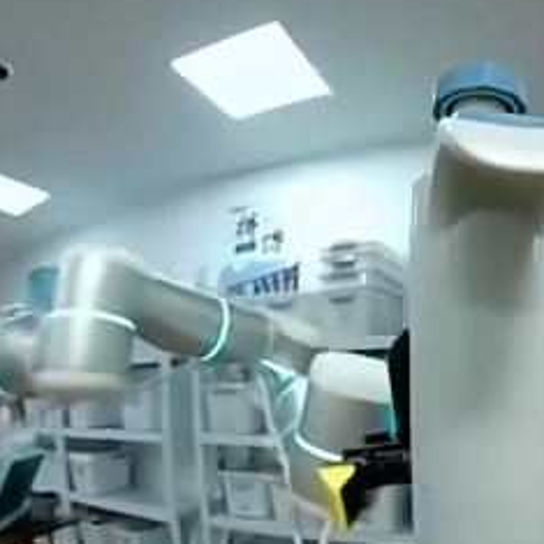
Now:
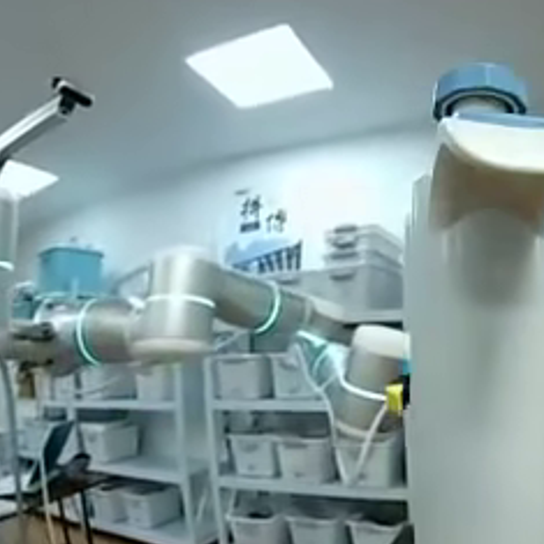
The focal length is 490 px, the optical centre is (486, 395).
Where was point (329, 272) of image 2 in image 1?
[327, 293]
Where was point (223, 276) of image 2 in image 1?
[147, 287]
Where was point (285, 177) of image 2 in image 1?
[284, 193]
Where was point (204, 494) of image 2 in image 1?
[195, 533]
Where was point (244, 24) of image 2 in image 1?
[233, 25]
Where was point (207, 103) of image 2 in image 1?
[198, 114]
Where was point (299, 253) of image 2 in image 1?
[297, 275]
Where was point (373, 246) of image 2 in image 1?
[374, 265]
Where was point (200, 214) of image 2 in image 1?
[194, 234]
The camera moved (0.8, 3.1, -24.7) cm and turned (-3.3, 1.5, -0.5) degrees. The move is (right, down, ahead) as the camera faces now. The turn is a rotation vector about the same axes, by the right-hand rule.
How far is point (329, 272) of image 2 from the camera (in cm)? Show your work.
In image 1: (327, 293)
Lens distortion: too large to triangulate
Depth by eye ≈ 223.9 cm
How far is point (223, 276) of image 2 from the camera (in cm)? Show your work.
In image 1: (147, 287)
Lens distortion: too large to triangulate
Depth by eye ≈ 72.5 cm
